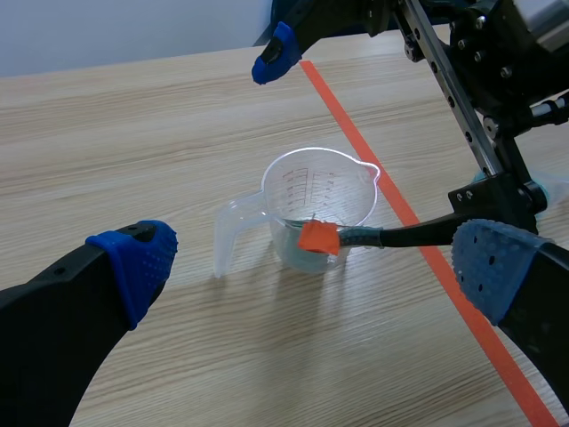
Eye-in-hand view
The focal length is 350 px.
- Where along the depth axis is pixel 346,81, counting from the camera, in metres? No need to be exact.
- 0.53 m.
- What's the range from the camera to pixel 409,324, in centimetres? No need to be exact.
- I'd say 31 cm.
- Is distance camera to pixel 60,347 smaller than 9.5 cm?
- Yes
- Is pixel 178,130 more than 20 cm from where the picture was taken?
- Yes
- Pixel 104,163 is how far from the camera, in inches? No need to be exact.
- About 16 in from the camera.
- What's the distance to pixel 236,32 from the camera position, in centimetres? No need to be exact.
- The depth is 102 cm.
